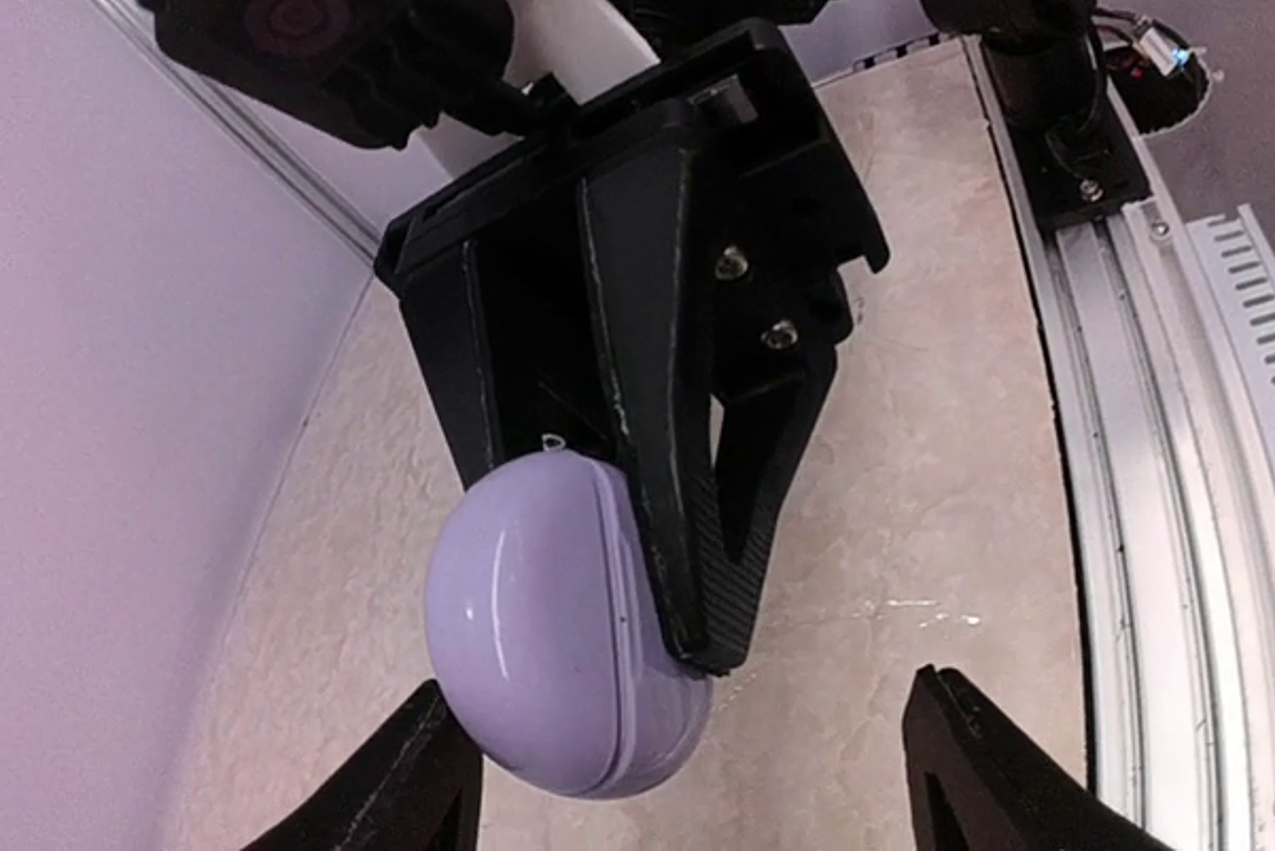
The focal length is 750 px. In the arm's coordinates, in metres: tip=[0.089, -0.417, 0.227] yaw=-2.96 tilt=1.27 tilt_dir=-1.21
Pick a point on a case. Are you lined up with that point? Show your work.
Case: at (556, 629)
Spot straight below the gripper: (690, 714)
Offset right in the picture ≈ -0.006 m
Offset up in the picture ≈ 0.006 m
Picture right, in the arm's axes = (cos(yaw), sin(yaw)) = (cos(-2.96), sin(-2.96)) = (-0.984, -0.181)
Picture up, in the arm's axes = (-sin(yaw), cos(yaw)) = (0.181, -0.984)
Move = offset right × picture right + offset up × picture up = -0.006 × (-0.984, -0.181) + 0.006 × (0.181, -0.984) = (0.007, -0.005) m
Goal = tip + move = (0.089, -0.417) + (0.007, -0.005) = (0.096, -0.422) m
Length of the move = √(0.007² + (-0.005)²) = 0.009 m
Lined up (within 0.02 m)? 0.009 < 0.02, so yes
